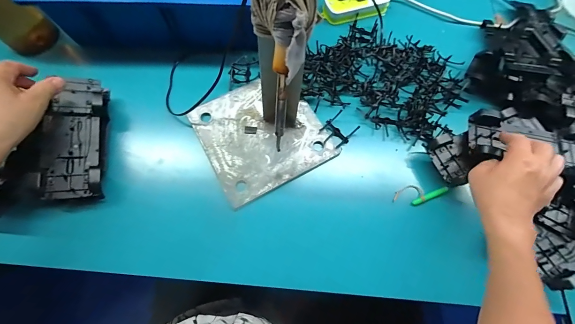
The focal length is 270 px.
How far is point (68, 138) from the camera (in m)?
0.384
